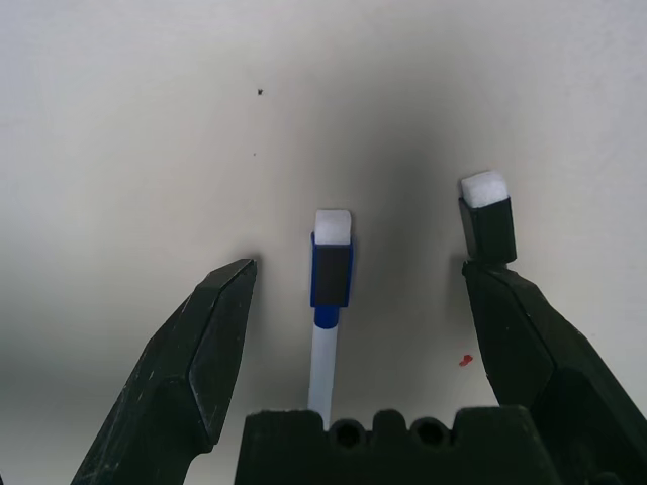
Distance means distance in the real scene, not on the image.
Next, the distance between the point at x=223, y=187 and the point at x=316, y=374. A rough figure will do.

roughly 8 cm

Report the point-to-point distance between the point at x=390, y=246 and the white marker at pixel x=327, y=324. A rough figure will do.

It comes to 4 cm.

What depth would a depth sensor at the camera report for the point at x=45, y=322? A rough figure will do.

That's 13 cm.

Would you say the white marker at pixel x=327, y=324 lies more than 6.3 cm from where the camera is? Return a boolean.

true

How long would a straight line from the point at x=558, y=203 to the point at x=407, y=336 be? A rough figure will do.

~7 cm

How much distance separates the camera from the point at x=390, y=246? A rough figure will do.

13 cm from the camera.

